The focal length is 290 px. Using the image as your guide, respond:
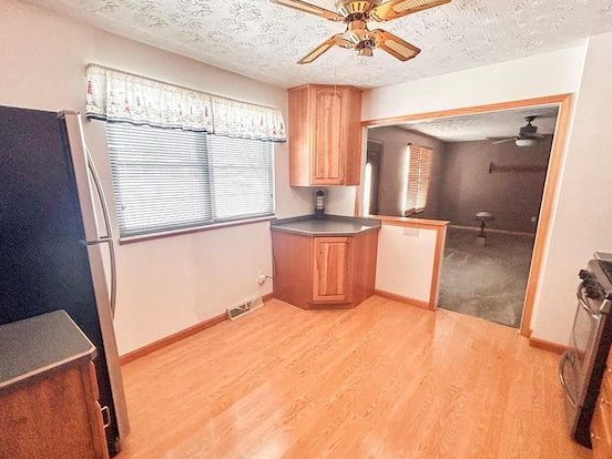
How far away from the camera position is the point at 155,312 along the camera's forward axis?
7.50 ft

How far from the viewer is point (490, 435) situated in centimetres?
158

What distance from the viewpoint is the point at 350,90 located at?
3193 mm

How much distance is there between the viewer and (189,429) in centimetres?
158

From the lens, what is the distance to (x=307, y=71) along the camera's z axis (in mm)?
2680

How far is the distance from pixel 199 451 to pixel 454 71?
3498 millimetres

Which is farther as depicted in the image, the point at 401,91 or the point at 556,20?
the point at 401,91

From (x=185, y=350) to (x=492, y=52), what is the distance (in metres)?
3.41

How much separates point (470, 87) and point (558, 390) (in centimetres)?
251

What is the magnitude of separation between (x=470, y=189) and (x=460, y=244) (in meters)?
2.02

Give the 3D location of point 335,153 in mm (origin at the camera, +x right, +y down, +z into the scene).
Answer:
(317, -831, 3220)

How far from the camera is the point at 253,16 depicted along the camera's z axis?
1.75 meters

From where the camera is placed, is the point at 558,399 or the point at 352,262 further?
the point at 352,262

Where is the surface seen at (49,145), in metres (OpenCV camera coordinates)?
(-1.09, -0.35, 1.20)

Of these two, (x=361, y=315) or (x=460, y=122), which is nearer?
(x=361, y=315)

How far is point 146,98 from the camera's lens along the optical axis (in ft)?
6.76

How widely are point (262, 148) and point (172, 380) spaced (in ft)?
7.60

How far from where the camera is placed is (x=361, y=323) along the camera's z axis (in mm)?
2828

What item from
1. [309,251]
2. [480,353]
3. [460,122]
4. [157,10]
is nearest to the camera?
[157,10]

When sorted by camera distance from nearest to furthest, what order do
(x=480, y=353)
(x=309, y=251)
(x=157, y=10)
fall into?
(x=157, y=10)
(x=480, y=353)
(x=309, y=251)

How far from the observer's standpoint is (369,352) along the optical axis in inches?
92.2

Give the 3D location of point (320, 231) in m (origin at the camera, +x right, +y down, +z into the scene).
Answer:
(0.15, 0.03, 3.03)

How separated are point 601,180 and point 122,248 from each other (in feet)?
11.4
